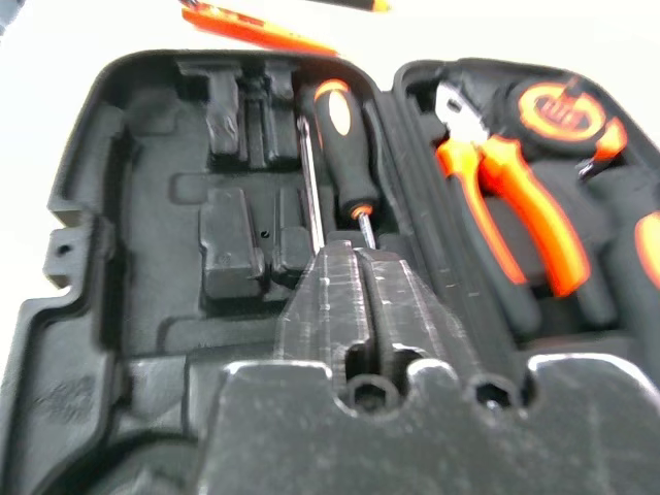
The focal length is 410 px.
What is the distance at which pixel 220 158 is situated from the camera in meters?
0.182

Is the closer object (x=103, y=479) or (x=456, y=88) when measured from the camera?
(x=103, y=479)

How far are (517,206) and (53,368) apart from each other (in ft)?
0.606

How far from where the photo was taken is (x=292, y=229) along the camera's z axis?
161mm

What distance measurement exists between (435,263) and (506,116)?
0.322 ft

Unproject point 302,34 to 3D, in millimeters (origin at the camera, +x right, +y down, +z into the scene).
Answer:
(-15, -139, 268)

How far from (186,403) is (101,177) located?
0.321 ft

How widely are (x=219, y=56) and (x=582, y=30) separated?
311 mm

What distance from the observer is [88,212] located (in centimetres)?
14.8

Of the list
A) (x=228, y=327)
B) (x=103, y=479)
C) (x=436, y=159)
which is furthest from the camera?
(x=436, y=159)

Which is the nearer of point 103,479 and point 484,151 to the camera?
point 103,479

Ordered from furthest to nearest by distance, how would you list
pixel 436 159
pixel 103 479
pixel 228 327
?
pixel 436 159 → pixel 228 327 → pixel 103 479

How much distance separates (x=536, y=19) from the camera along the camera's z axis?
13.18 inches

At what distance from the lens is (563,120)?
20.1 cm

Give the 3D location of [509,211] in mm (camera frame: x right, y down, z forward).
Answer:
(82, -14, 179)

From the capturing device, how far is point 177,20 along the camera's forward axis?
0.257m

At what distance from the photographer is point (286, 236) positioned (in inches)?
6.24

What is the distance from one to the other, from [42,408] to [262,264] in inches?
3.13

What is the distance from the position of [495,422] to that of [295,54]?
20.3 cm

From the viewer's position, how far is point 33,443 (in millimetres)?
108

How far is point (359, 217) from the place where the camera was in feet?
0.561

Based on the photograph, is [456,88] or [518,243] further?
[456,88]

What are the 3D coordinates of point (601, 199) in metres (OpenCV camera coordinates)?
(0.125, -0.020, 0.181)
